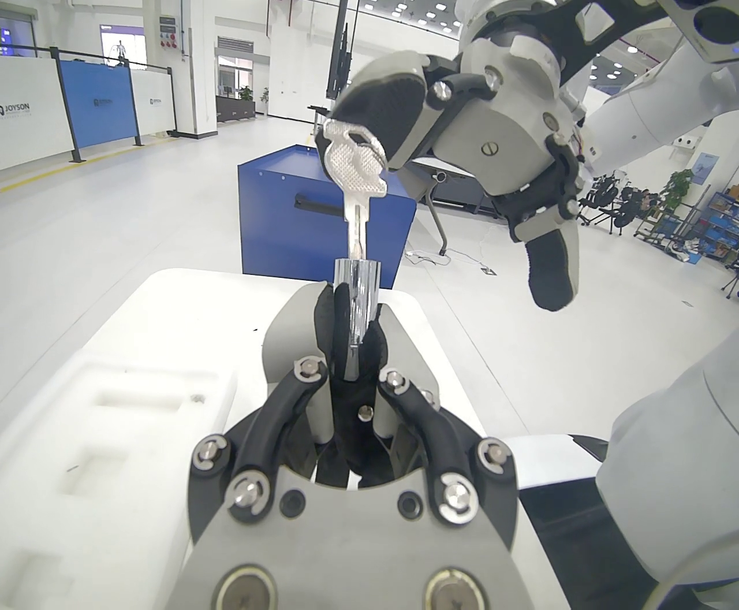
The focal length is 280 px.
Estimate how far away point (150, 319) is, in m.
0.464
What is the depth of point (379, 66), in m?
0.111
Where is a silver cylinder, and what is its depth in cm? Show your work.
Pixel: (360, 276)
Opposite edges: (351, 380), (357, 259)
Span in pixels = sqrt((357 - 351)^2 + (380 - 259)^2) = 121 px
Real span ≈ 5.0 cm
Depth = focal length * real span / span in pixels = 280 * 5.0 / 121 = 11.6 cm
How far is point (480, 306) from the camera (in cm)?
201.9
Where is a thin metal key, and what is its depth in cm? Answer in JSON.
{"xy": [355, 166], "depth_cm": 12.4}
